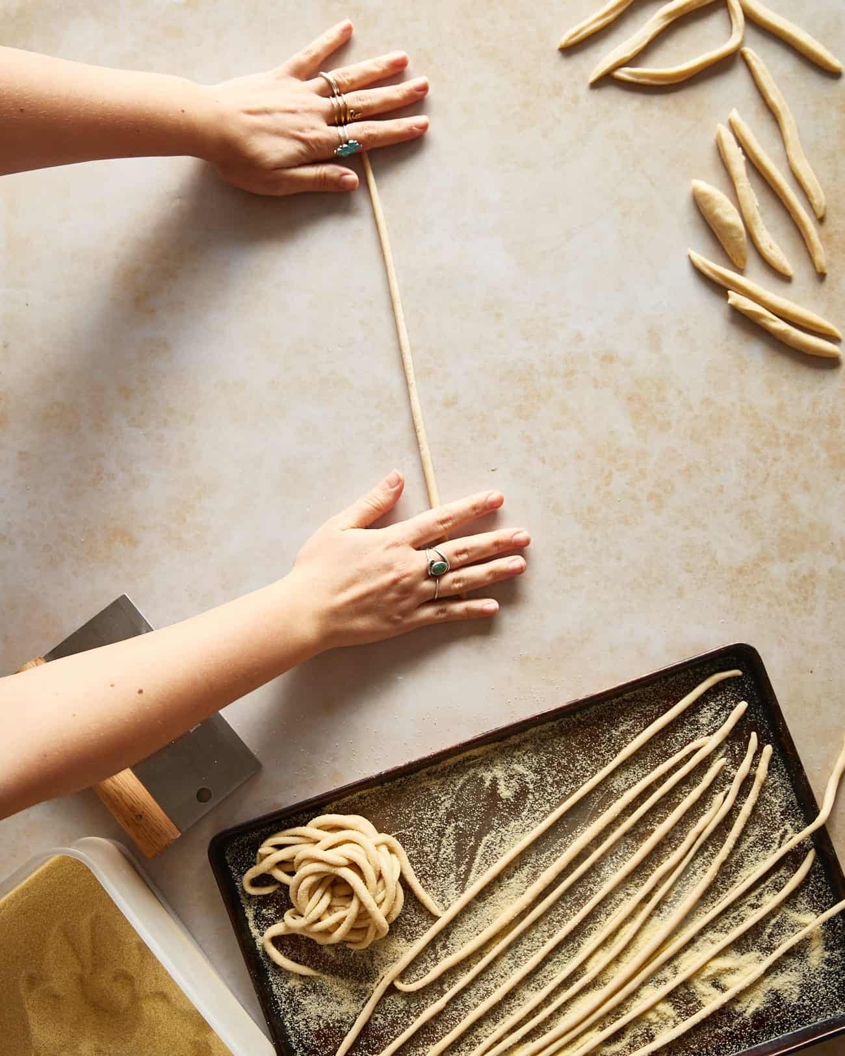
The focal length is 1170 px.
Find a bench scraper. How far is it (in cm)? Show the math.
Location: (168, 768)
Endpoints: (98, 613), (194, 821)
Span in pixels = sqrt((194 - 98)^2 + (821 - 613)^2) = 229 px
Physical span ≈ 15.9 cm
Distance from the camera = focal length * physical span / span in pixels = 1170 * 15.9 / 229 = 81.2 cm
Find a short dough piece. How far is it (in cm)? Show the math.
Location: (786, 130)
Endpoints: (748, 47), (822, 216)
Span in pixels = sqrt((822 - 748)^2 + (216 - 47)^2) = 184 px
Physical span ≈ 13.1 cm
Distance from the camera = focal length * physical span / span in pixels = 1170 * 13.1 / 184 = 83.3 cm
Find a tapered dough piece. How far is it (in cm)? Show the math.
Location: (580, 847)
Endpoints: (405, 990), (745, 708)
Span in pixels = sqrt((745 - 405)^2 + (990 - 708)^2) = 442 px
Physical span ≈ 30.2 cm
Distance from the camera = focal length * physical span / span in pixels = 1170 * 30.2 / 442 = 79.9 cm
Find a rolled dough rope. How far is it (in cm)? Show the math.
Location: (402, 334)
Endpoints: (364, 151), (434, 506)
Span in pixels = sqrt((434 - 364)^2 + (506 - 151)^2) = 362 px
Physical span ≈ 25.7 cm
Distance from the camera = focal length * physical span / span in pixels = 1170 * 25.7 / 362 = 83.1 cm
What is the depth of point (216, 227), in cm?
84.1
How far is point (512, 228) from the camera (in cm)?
83.3
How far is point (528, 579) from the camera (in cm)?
83.0
